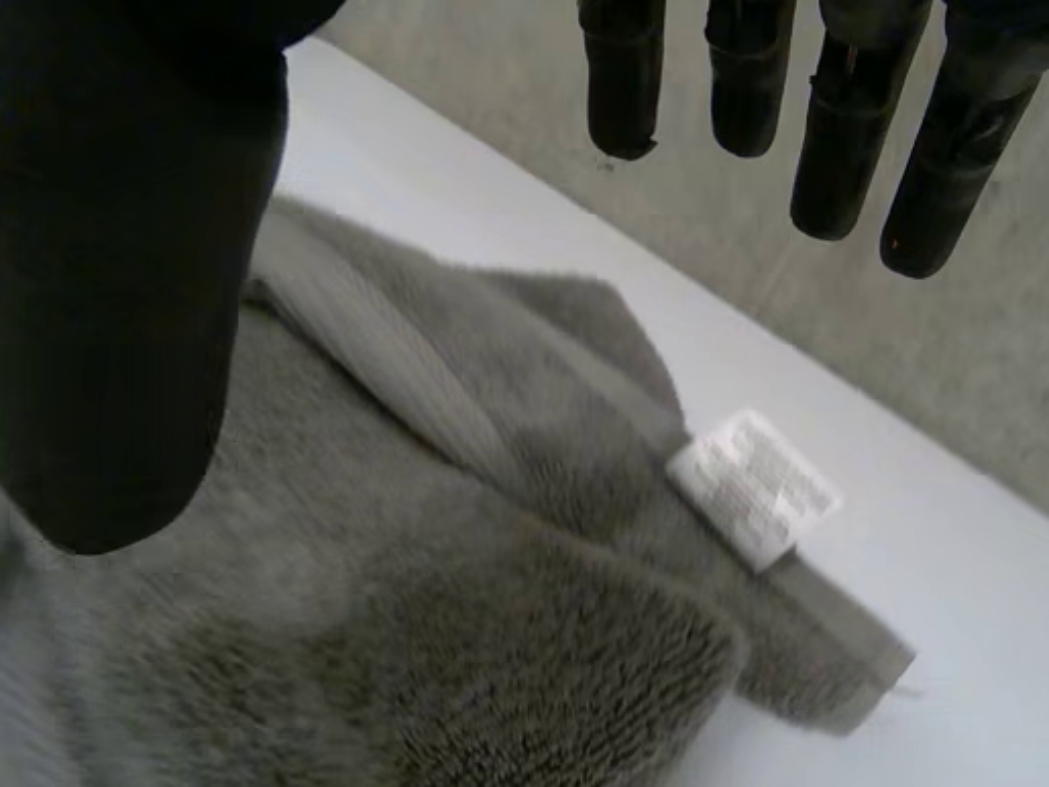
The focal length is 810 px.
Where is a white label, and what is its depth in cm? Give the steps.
Position in the image: (748, 482)
Opposite edges: (706, 434), (801, 536)
Apparent size = sqrt((801 - 706)^2 + (536 - 434)^2) = 139 px
True size: about 4.4 cm
Distance from the camera = focal length * true size / apparent size = 810 * 4.4 / 139 = 25.6 cm
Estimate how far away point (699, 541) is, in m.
0.260
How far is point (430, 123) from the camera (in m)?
0.699
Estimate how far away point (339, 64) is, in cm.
74.8
